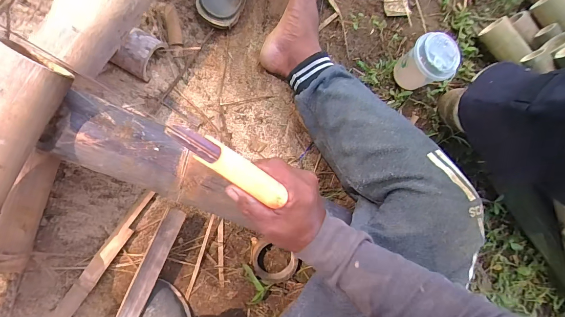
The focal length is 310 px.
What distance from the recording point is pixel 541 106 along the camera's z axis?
1.182 ft

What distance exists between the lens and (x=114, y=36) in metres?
0.431

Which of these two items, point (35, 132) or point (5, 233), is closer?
point (35, 132)

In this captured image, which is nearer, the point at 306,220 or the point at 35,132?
the point at 306,220

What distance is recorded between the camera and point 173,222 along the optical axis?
519 mm

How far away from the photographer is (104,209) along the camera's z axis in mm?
556

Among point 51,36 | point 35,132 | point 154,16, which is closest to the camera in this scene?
point 35,132

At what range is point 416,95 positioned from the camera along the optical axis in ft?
2.182

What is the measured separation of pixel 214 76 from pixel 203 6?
0.410 feet

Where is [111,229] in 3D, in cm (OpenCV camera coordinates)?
(-30.9, 12.9, 55.7)

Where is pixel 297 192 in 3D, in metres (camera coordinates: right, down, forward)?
(0.014, 0.034, 0.306)

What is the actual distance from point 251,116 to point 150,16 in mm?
266

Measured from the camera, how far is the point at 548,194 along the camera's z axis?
558mm

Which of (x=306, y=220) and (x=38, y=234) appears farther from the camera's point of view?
(x=38, y=234)

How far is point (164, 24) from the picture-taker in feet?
1.927

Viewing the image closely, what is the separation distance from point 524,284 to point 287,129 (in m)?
0.627

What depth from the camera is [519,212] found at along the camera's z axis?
648mm

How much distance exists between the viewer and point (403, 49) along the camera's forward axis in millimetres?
657

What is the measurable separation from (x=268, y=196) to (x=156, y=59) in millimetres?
429

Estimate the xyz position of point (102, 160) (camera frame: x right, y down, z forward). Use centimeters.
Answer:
(-24.3, 0.2, 41.7)

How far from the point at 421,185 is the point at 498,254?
40.3 centimetres

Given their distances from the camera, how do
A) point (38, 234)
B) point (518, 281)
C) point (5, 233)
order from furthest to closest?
point (518, 281)
point (38, 234)
point (5, 233)

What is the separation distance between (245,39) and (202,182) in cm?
32.8
